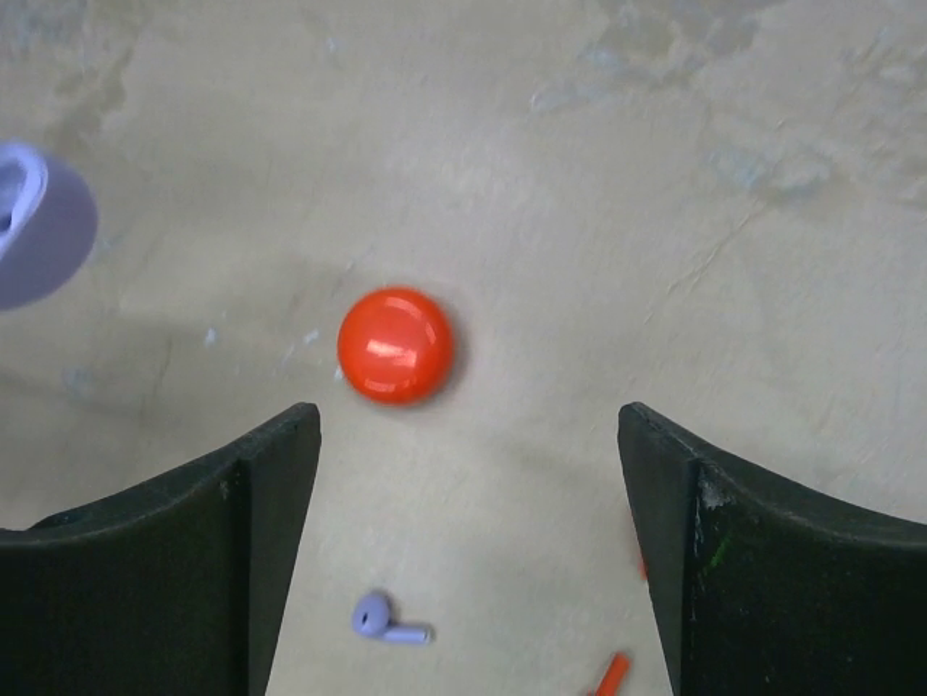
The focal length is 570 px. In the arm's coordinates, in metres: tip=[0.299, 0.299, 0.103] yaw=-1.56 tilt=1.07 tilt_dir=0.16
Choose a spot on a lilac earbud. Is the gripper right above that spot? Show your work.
Lilac earbud: at (384, 621)
Where the gripper would land: (527, 426)
Offset right in the image ≈ -0.059 m
Offset up in the image ≈ -0.078 m
Image right, in the arm's axes = (cos(yaw), sin(yaw)) = (cos(-1.56), sin(-1.56)) = (0.011, -1.000)
Image up, in the arm's axes = (-sin(yaw), cos(yaw)) = (1.000, 0.011)
Move = offset right × image right + offset up × image up = -0.059 × (0.011, -1.000) + (-0.078) × (1.000, 0.011) = (-0.079, 0.058) m
Target = tip + move = (0.299, 0.299) + (-0.079, 0.058) = (0.220, 0.357) m
Distance to move = √((-0.079)² + 0.058²) = 0.098 m
Lined up (within 0.02 m)? 0.098 ≥ 0.02, so no
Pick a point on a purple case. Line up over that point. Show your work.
Purple case: at (36, 225)
Where the gripper would land: (527, 426)
Offset right in the image ≈ -0.105 m
Offset up in the image ≈ 0.049 m
Image right, in the arm's axes = (cos(yaw), sin(yaw)) = (cos(-1.56), sin(-1.56)) = (0.011, -1.000)
Image up, in the arm's axes = (-sin(yaw), cos(yaw)) = (1.000, 0.011)
Move = offset right × image right + offset up × image up = -0.105 × (0.011, -1.000) + 0.049 × (1.000, 0.011) = (0.048, 0.106) m
Target = tip + move = (0.299, 0.299) + (0.048, 0.106) = (0.347, 0.405) m
Distance to move = √(0.048² + 0.106²) = 0.116 m
Already lined up (within 0.02 m)? 0.116 ≥ 0.02, so no
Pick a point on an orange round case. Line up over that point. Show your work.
Orange round case: at (394, 344)
Where the gripper would land: (527, 426)
Offset right in the image ≈ -0.048 m
Offset up in the image ≈ 0.033 m
Image right, in the arm's axes = (cos(yaw), sin(yaw)) = (cos(-1.56), sin(-1.56)) = (0.011, -1.000)
Image up, in the arm's axes = (-sin(yaw), cos(yaw)) = (1.000, 0.011)
Move = offset right × image right + offset up × image up = -0.048 × (0.011, -1.000) + 0.033 × (1.000, 0.011) = (0.032, 0.048) m
Target = tip + move = (0.299, 0.299) + (0.032, 0.048) = (0.331, 0.347) m
Distance to move = √(0.032² + 0.048²) = 0.058 m
Already lined up (within 0.02 m)? 0.058 ≥ 0.02, so no
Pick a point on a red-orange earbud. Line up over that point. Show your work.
Red-orange earbud: at (611, 672)
Where the gripper would land: (527, 426)
Offset right in the image ≈ 0.030 m
Offset up in the image ≈ -0.091 m
Image right, in the arm's axes = (cos(yaw), sin(yaw)) = (cos(-1.56), sin(-1.56)) = (0.011, -1.000)
Image up, in the arm's axes = (-sin(yaw), cos(yaw)) = (1.000, 0.011)
Move = offset right × image right + offset up × image up = 0.030 × (0.011, -1.000) + (-0.091) × (1.000, 0.011) = (-0.091, -0.031) m
Target = tip + move = (0.299, 0.299) + (-0.091, -0.031) = (0.208, 0.268) m
Distance to move = √((-0.091)² + (-0.031)²) = 0.096 m
Already lined up (within 0.02 m)? 0.096 ≥ 0.02, so no
